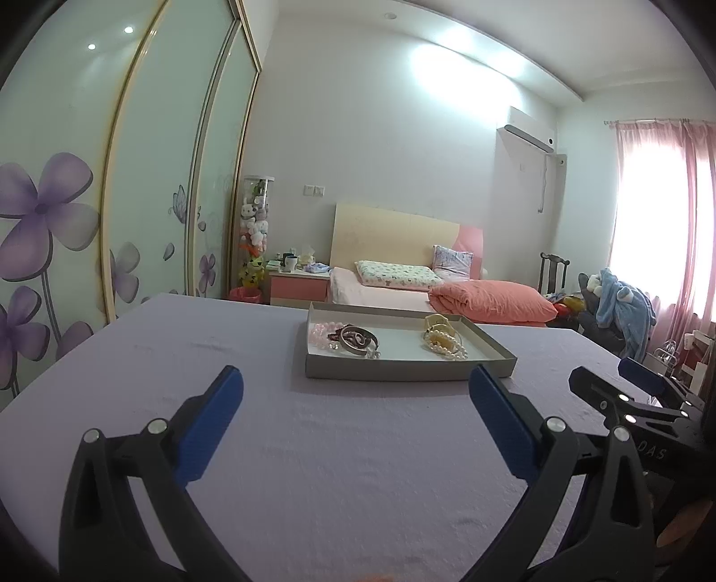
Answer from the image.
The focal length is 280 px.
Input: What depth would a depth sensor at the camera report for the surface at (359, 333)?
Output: 0.45 m
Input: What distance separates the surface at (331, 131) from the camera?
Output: 2.11 m
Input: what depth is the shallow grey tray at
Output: 0.35 m
